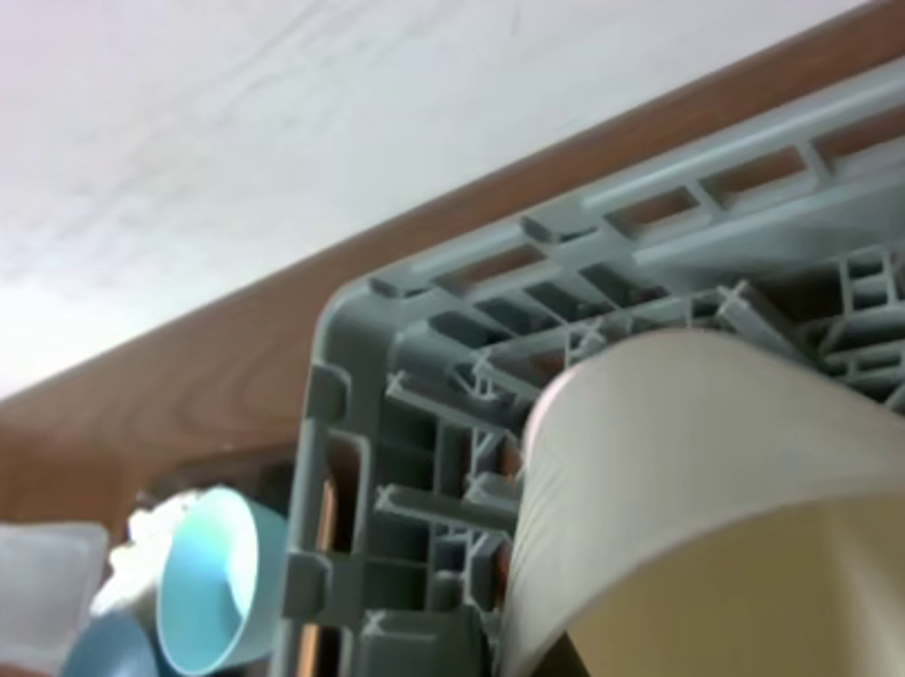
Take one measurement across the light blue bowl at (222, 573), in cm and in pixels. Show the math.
Actual span ≈ 11.5 cm
Opposite edges: (212, 671), (230, 491)
Span in pixels = √((230 - 212)² + (671 - 491)²) = 181 px
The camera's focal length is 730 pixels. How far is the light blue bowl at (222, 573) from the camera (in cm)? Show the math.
Distance = focal length × actual span / span in pixels = 730 × 11.5 / 181 = 46.4 cm
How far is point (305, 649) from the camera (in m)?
0.338
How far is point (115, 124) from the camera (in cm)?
45.0
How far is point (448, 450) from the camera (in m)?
0.411
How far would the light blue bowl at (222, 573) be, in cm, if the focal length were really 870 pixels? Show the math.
Distance = focal length × actual span / span in pixels = 870 × 11.5 / 181 = 55.3 cm
